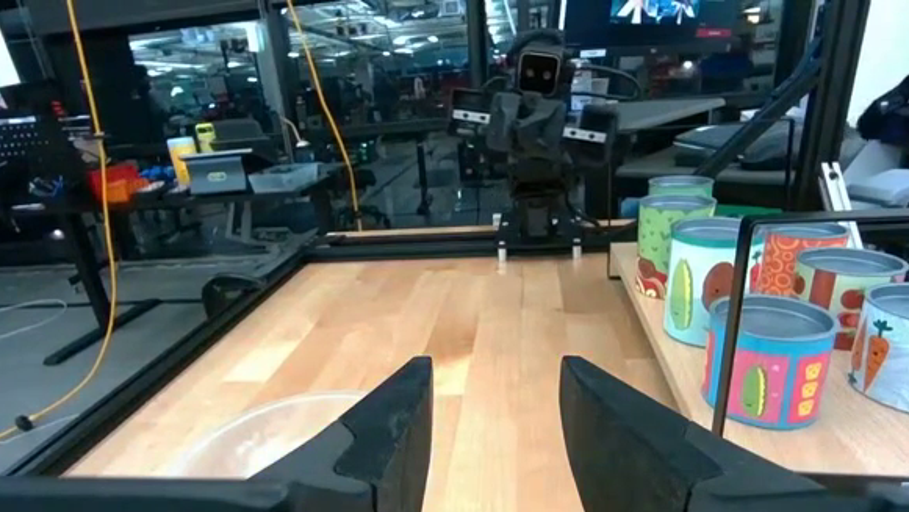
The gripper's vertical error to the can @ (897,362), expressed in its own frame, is 8.4 cm down.
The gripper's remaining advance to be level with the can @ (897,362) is 16.1 cm.
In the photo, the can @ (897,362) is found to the right of the gripper.
